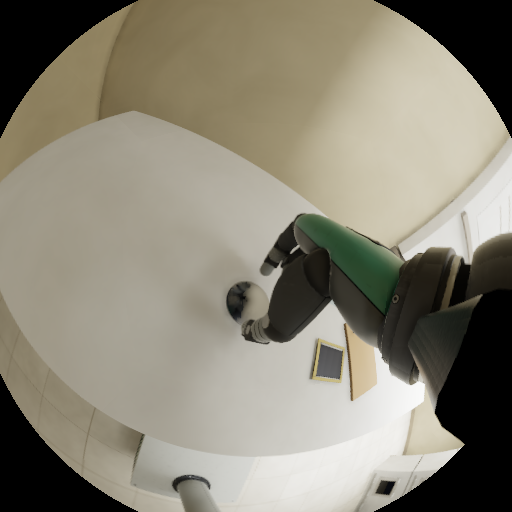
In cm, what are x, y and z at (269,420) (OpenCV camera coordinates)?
(1.8, 22.5, 15.4)

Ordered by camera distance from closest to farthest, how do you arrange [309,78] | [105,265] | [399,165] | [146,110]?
[105,265] → [309,78] → [399,165] → [146,110]

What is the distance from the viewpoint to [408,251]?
702mm

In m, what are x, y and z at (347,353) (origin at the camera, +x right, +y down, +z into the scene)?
(0.192, 0.205, 0.280)

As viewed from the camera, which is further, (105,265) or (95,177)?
(95,177)

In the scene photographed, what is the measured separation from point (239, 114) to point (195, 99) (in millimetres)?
258

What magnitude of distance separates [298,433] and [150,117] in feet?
3.055

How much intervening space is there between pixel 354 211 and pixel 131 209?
949mm

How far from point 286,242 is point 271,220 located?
7.77 inches

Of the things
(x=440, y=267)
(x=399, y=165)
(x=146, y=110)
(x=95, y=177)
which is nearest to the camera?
(x=440, y=267)

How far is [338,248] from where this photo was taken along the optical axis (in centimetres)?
8.5

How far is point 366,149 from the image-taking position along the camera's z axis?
545 millimetres

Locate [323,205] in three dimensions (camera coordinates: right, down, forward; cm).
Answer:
(36.1, -27.0, 83.1)

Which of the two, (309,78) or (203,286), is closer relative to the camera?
(203,286)

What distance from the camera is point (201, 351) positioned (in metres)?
0.174

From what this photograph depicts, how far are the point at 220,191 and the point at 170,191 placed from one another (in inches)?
4.25

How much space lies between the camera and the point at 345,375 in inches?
9.81

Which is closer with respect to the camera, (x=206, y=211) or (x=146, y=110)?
(x=206, y=211)

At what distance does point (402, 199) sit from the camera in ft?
2.065

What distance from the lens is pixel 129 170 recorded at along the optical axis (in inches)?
9.62

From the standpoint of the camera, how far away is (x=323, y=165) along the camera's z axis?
0.678 metres

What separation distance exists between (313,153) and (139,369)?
0.886 meters

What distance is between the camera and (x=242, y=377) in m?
0.178
